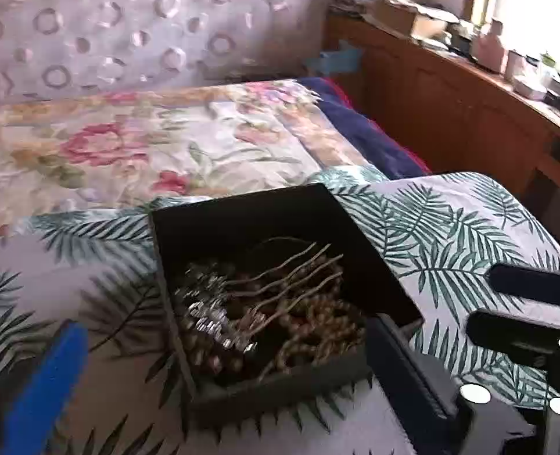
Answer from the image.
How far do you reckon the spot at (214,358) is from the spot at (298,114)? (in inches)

43.0in.

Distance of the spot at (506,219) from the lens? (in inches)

14.2in.

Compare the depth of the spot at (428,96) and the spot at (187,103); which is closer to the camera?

The spot at (187,103).

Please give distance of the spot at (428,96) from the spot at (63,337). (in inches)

65.7in.

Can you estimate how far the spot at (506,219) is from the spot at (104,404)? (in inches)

16.9in.

